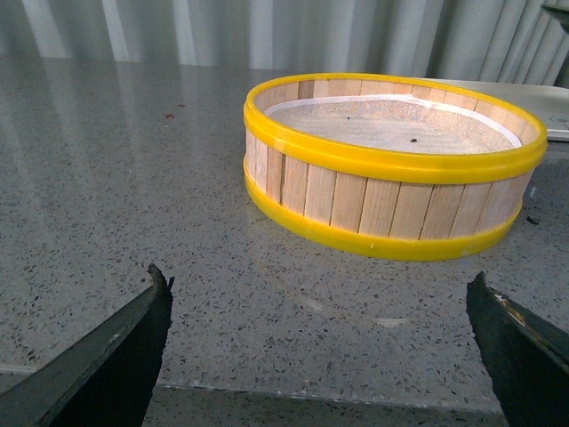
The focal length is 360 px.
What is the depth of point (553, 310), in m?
0.188
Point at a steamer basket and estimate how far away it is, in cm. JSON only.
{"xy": [391, 160], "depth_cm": 18.6}
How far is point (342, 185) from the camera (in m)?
0.201
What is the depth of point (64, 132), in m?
0.377
